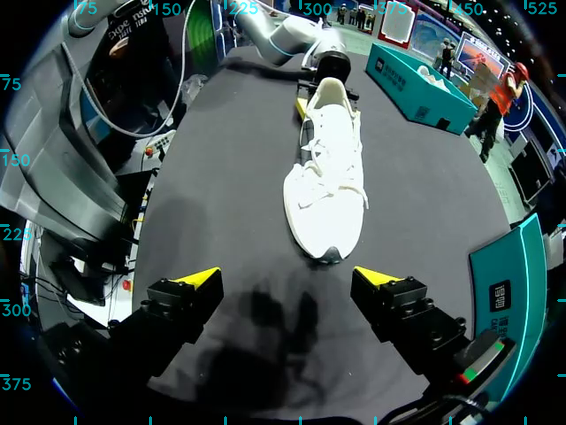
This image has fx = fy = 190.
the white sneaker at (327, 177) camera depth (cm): 22.2
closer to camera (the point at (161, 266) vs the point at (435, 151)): point at (161, 266)
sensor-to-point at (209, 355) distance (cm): 16.7
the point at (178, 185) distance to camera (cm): 29.0
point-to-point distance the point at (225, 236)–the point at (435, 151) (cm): 52.6
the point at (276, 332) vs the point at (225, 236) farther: point at (225, 236)
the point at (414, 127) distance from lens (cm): 40.8
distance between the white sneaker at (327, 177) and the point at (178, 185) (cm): 25.0
